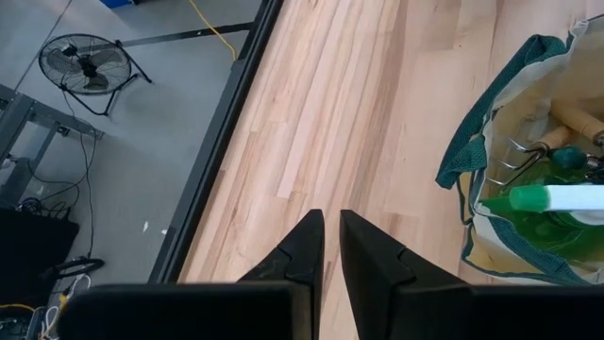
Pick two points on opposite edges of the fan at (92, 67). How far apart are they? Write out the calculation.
Physical span ~ 48.7 cm
Edge pixels: (64, 90), (121, 45)
Apparent span = sqrt((121 - 64)**2 + (90 - 45)**2) = 73 px
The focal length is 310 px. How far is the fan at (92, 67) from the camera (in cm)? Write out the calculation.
Depth = focal length * physical span / apparent span = 310 * 48.7 / 73 = 206.8 cm
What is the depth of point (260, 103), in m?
0.549
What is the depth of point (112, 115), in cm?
230.6
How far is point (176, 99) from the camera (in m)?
2.057
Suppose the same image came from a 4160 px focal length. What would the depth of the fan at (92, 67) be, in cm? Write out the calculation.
Depth = focal length * physical span / apparent span = 4160 * 48.7 / 73 = 2775.2 cm
